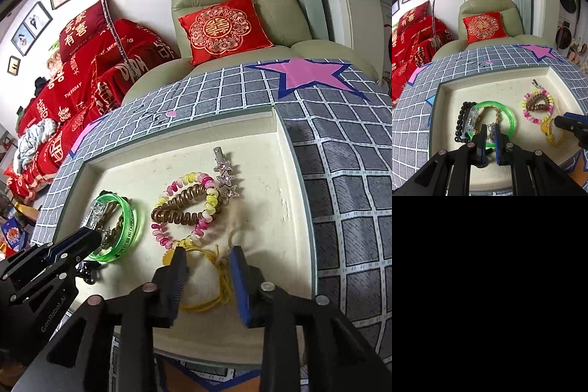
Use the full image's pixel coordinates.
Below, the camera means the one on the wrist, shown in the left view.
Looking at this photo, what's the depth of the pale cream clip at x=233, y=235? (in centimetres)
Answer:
I'd estimate 14.2 cm.
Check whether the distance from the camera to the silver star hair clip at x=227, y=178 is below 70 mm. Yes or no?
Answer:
no
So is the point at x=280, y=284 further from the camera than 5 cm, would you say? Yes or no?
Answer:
yes
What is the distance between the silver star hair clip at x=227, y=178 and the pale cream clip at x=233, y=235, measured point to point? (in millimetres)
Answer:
About 51 mm apart.
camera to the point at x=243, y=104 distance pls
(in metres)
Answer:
0.232 m, roughly.
